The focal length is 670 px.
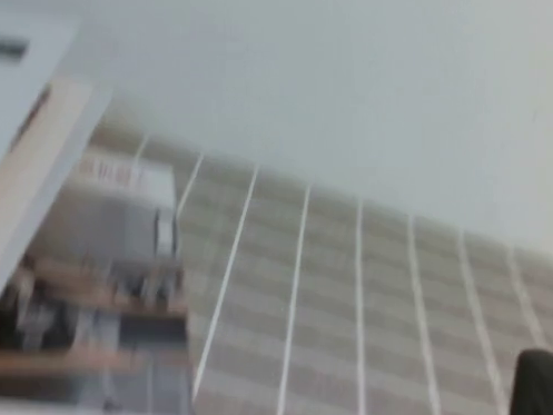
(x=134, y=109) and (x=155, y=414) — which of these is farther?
(x=134, y=109)

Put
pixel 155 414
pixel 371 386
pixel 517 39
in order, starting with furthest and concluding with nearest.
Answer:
pixel 517 39
pixel 371 386
pixel 155 414

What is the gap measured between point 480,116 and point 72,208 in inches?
12.86

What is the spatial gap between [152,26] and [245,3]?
7.6 centimetres

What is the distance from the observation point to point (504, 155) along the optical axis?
0.57 metres

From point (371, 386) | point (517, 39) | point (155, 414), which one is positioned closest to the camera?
point (155, 414)

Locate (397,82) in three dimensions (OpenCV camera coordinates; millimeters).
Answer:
(98, -100, 543)

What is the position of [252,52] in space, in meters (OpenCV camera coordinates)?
(-0.019, -0.123, 0.540)

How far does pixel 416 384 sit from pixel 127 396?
18.1cm

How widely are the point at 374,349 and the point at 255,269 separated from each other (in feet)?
0.32

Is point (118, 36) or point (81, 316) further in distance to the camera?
point (118, 36)

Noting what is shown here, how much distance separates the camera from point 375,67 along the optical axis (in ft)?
1.76

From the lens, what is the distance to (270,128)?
22.51 inches

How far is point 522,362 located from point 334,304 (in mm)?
355

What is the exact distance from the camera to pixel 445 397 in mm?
417

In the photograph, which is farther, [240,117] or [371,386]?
[240,117]

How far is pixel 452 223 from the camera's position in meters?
0.60

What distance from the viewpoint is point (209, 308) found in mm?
420

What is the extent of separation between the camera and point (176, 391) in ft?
1.16

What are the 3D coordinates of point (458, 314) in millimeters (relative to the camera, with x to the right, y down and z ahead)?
(136, 80, 499)

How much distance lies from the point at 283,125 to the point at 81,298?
0.25m

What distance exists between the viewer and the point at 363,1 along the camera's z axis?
512 mm

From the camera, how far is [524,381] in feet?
0.36
